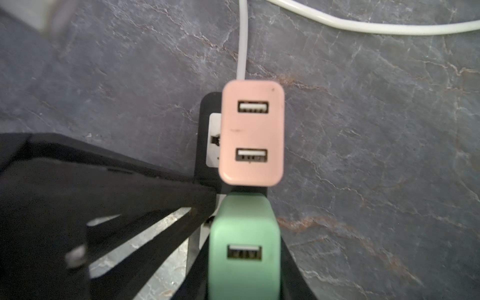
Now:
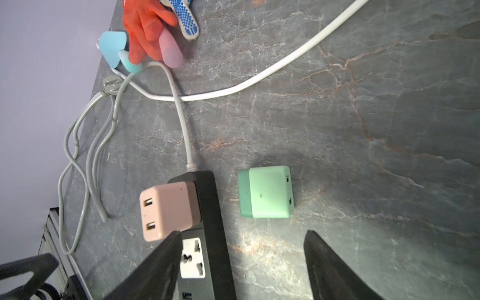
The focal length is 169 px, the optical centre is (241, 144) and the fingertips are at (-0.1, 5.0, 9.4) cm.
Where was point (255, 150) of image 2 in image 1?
[340, 112]
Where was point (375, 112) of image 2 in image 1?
[469, 128]
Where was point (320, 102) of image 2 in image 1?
[427, 94]
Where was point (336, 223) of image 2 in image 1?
[406, 218]
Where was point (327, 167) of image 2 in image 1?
[414, 160]
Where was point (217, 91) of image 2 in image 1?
[308, 8]
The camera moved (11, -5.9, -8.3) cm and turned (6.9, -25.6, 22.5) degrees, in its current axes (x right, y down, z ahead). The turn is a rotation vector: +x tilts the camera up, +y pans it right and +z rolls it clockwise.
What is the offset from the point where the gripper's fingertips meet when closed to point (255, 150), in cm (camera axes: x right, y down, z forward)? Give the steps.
Match in image 1: (340, 112)
Lens distortion: small
Corrected for the turn = (340, 112) rotated by (-6.9, 25.6, -22.5) degrees = (449, 53)
Parallax in x = 449 − 255 = 194 px
Pixels from centre = 449 − 241 = 208 px
Depth = (focal length × move right − pixels from centre × move ahead) ÷ parallax = (169 × 11 − 208 × (-8.3)) ÷ 194 = (1859 − (-1726.4)) ÷ 194 = 3585.4 ÷ 194 = 18.5 cm
Right of the camera = (x − centre x) × depth ÷ focal length = (255 − 241) × 18.5 ÷ 169 = 1.5 cm
Down from the camera = (y − centre y) × depth ÷ focal length = (150 − 144) × 18.5 ÷ 169 = 0.7 cm
From the fingertips = (right, down, depth) − fingertips = (1.5, 0.7, 18.5) − (-0.1, 5.0, 9.4) = (1.6, -4.3, 9.1) cm
Between the fingers? no
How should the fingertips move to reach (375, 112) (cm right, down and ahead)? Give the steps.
Match in image 1: (469, 128)
Lens distortion: small
Corrected for the turn = (469, 128) rotated by (-6.9, 25.6, -22.5) degrees = (922, -120)
Parallax in x = 922 − 375 = 547 px
Pixels from centre = 922 − 241 = 681 px
Depth = (focal length × move right − pixels from centre × move ahead) ÷ parallax = (169 × 11 − 681 × (-8.3)) ÷ 547 = (1859 − (-5652.3)) ÷ 547 = 7511.3 ÷ 547 = 13.7 cm
Right of the camera ≈ 10.8 cm
Down from the camera ≈ -2.4 cm
From the fingertips = (right, down, depth) − fingertips = (10.8, -2.4, 13.7) − (-0.1, 5.0, 9.4) = (10.9, -7.4, 4.3) cm
Between the fingers? no
